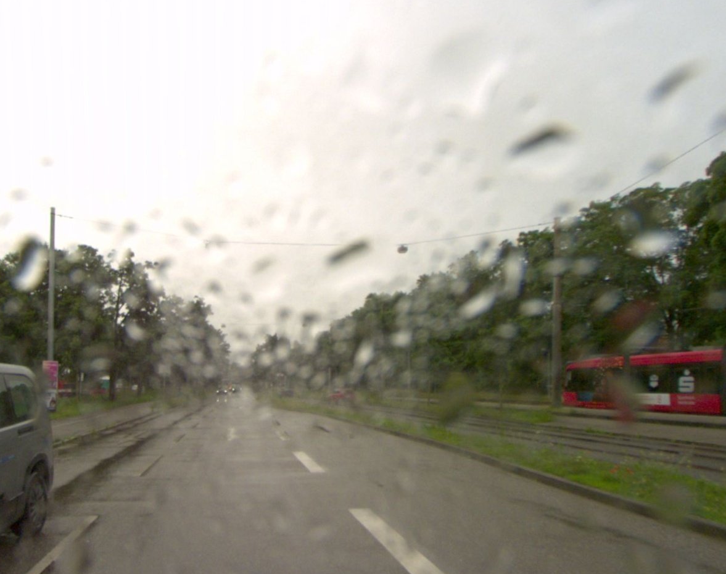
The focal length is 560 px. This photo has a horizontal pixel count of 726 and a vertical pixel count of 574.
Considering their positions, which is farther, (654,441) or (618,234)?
(618,234)

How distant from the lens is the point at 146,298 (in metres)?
44.7

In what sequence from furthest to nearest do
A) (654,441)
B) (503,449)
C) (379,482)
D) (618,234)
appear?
(618,234)
(654,441)
(503,449)
(379,482)

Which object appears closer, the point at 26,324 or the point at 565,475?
the point at 565,475

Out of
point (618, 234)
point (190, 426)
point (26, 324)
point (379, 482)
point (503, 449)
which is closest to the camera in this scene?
point (379, 482)

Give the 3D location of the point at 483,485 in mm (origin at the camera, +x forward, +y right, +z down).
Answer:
(9213, 1818, 3156)

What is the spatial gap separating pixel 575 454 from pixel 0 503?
10.1 meters

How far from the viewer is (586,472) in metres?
9.00

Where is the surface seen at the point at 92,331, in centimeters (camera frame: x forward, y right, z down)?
(3167, -1657, 244)

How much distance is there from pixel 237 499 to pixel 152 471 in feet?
11.1

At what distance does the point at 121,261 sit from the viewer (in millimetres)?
43144

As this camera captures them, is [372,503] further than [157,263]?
No

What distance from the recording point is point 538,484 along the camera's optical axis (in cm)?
900

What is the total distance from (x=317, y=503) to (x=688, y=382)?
2910 cm

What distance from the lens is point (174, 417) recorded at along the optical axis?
26956 millimetres

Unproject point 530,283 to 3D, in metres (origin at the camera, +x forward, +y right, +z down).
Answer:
(68.78, 16.99, 0.21)

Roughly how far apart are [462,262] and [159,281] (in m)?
48.3

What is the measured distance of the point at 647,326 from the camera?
49.3 meters

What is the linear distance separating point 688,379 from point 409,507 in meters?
28.5

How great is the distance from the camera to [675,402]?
32.2 metres

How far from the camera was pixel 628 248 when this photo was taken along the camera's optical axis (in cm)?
6071

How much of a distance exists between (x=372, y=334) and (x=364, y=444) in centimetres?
3356

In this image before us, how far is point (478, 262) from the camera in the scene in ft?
263
